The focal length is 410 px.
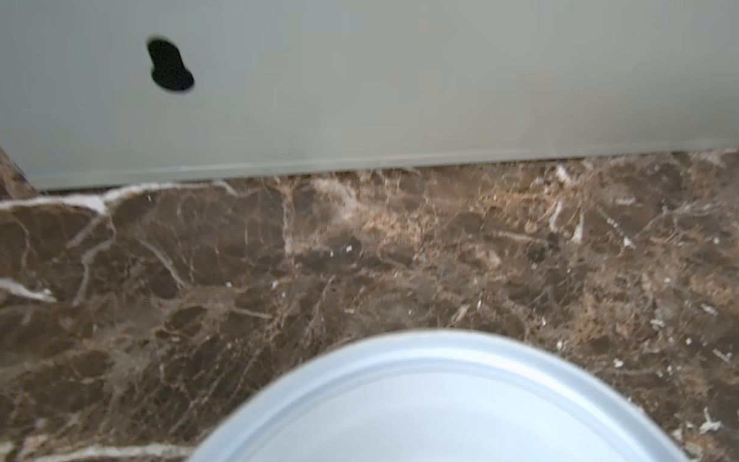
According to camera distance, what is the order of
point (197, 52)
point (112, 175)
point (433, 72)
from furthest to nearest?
point (112, 175)
point (433, 72)
point (197, 52)

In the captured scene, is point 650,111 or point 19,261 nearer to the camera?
point 19,261

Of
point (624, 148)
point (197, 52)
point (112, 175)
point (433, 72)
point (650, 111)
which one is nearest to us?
point (197, 52)

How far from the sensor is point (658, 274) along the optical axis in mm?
226

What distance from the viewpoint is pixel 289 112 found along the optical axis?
7.90 inches

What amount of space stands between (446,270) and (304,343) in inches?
3.14

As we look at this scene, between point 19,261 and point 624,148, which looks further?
point 624,148

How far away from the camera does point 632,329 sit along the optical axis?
207mm

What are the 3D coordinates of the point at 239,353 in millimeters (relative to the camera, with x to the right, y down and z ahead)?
(-55, 50, 188)

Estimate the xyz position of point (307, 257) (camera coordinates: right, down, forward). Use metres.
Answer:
(-0.029, 0.013, 0.214)

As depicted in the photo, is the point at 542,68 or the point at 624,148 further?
the point at 624,148

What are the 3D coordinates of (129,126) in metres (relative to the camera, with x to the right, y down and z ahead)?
(-0.101, -0.042, 0.195)

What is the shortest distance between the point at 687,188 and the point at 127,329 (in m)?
0.348

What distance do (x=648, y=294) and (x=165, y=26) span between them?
0.266m

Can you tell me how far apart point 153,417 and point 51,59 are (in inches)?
5.08

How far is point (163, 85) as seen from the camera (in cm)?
18.0

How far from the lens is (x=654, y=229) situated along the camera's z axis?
9.56 inches

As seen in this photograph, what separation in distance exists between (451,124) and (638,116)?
13.1 cm

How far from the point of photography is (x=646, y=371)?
0.196 metres

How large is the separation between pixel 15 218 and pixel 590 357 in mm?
282

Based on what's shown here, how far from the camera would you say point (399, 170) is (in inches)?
9.72

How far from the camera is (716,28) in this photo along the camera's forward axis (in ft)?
0.631

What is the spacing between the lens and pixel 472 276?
216 millimetres
